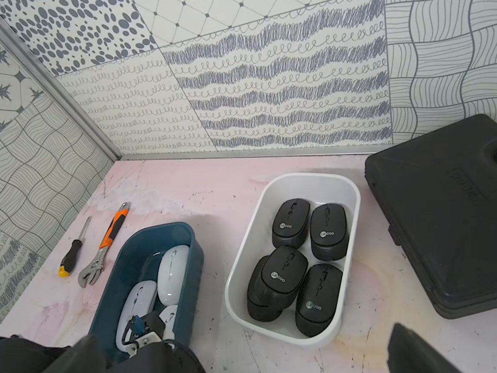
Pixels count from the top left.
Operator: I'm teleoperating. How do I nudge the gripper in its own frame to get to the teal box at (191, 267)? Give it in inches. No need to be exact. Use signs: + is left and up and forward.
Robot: (4, -10, 13)
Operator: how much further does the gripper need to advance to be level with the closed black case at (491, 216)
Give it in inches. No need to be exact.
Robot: 9
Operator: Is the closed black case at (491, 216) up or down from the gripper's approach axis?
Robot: down
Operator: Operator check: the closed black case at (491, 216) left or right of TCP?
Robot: right
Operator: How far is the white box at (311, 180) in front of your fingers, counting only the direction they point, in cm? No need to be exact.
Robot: 39
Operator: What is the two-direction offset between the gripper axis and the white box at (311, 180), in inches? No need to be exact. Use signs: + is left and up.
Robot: (-4, -6)
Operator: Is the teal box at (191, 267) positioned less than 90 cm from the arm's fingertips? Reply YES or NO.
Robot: YES
